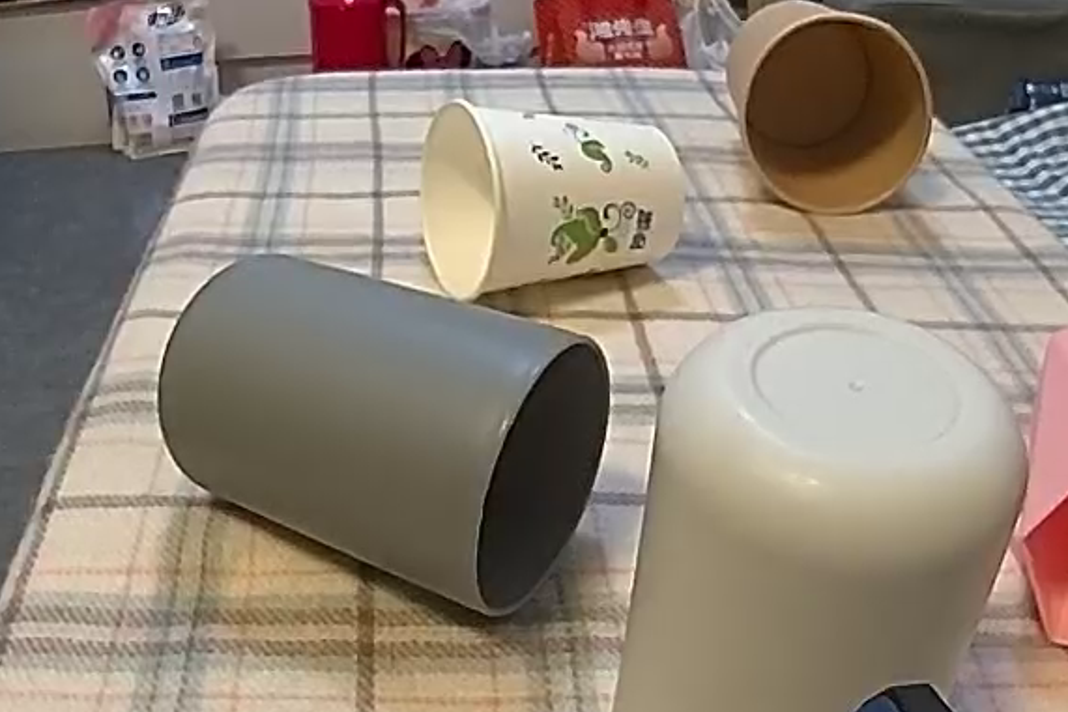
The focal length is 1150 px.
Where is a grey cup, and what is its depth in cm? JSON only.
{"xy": [378, 451], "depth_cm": 26.2}
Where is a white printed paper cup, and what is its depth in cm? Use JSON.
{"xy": [547, 199], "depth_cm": 38.8}
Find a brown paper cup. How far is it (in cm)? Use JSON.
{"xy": [837, 109], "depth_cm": 51.5}
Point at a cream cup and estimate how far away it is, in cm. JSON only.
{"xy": [808, 582], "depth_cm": 17.2}
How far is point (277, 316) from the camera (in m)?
0.288
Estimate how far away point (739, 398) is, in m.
0.186
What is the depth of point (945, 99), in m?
1.078
